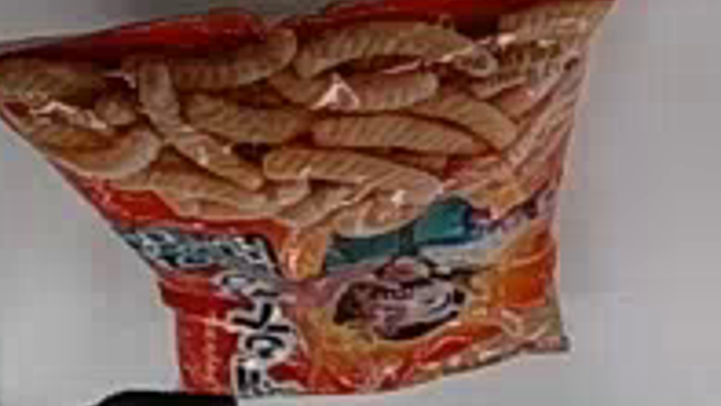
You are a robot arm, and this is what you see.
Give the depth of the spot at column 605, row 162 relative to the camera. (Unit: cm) 30.9 cm
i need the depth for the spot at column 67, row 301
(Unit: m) 0.376 m
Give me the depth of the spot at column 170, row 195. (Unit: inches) 8.8 in
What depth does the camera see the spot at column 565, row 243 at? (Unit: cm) 35.3 cm
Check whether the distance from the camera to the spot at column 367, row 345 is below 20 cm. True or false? false
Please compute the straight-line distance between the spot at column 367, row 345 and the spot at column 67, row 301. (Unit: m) 0.144 m
